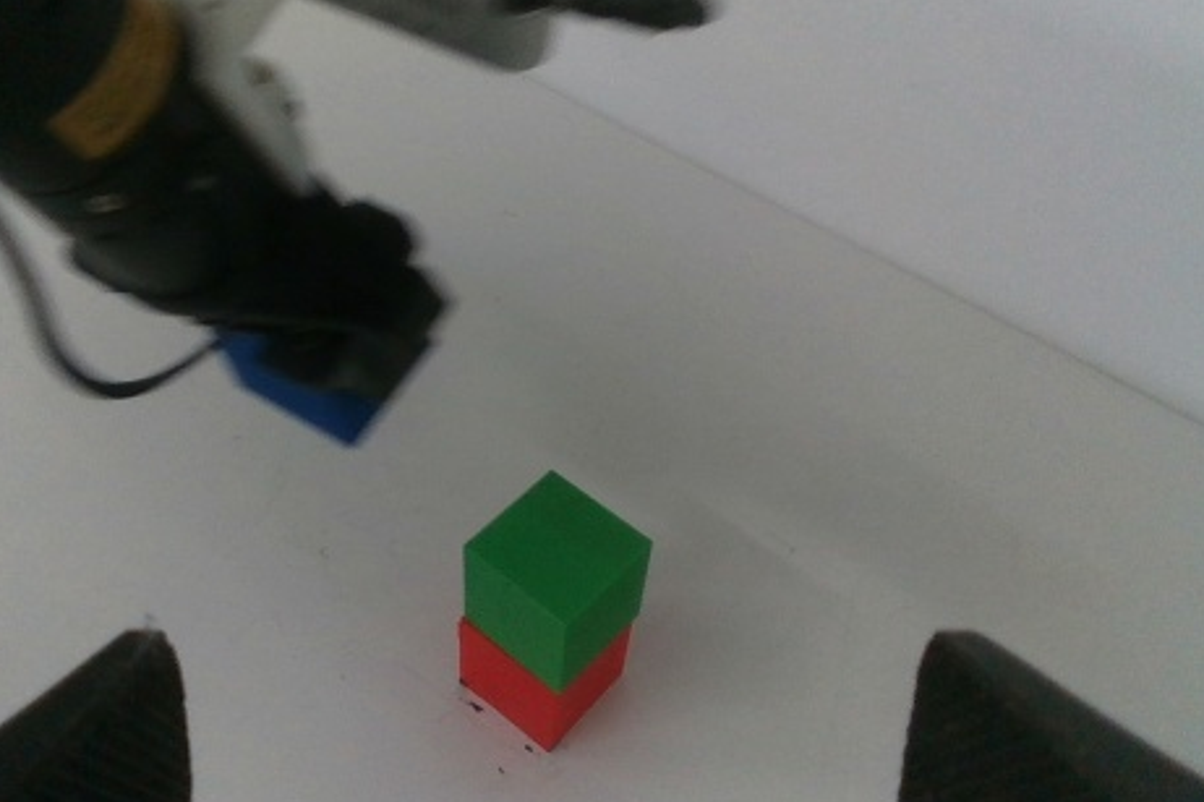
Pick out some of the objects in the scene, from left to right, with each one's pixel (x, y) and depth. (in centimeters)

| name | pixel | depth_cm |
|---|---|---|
| red cube | [547, 717] | 45.9 |
| green cube | [557, 576] | 41.7 |

